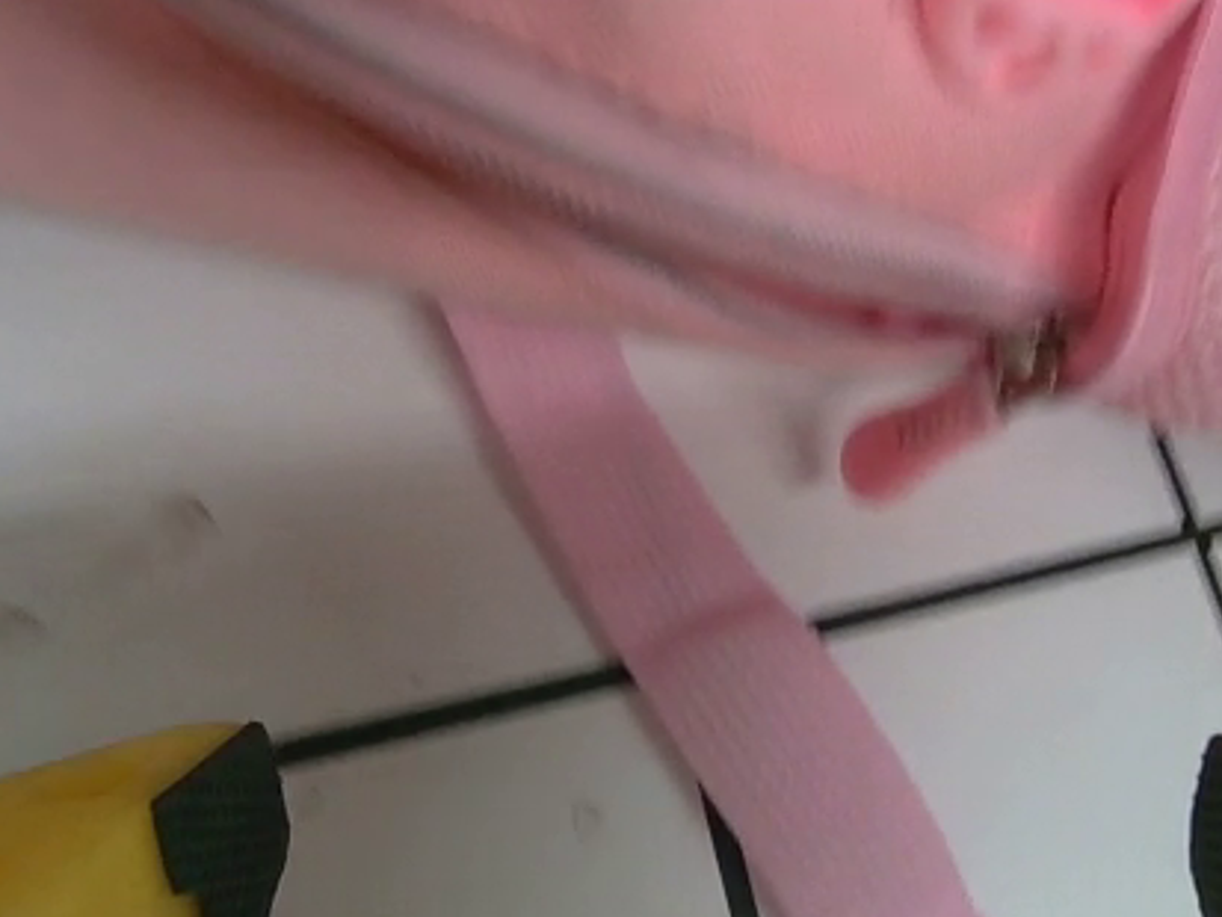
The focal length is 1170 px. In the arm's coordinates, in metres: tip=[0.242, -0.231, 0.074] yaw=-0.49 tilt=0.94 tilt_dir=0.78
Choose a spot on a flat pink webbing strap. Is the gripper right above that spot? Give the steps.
Flat pink webbing strap: at (667, 625)
Where the gripper would land: (539, 827)
Gap right in the picture ≈ 0.016 m
Gap up in the picture ≈ 0.027 m
Picture right, in the arm's axes = (cos(yaw), sin(yaw)) = (cos(-0.49), sin(-0.49)) = (0.882, -0.471)
Picture up, in the arm's axes = (-sin(yaw), cos(yaw)) = (0.471, 0.882)
Move = gap right × picture right + gap up × picture up = 0.016 × (0.882, -0.471) + 0.027 × (0.471, 0.882) = (0.027, 0.016) m
Goal = tip + move = (0.242, -0.231) + (0.027, 0.016) = (0.269, -0.215) m
Length of the move = √(0.027² + 0.016²) = 0.031 m
Lined up (within 0.02 m)? 0.031 ≥ 0.02, so no
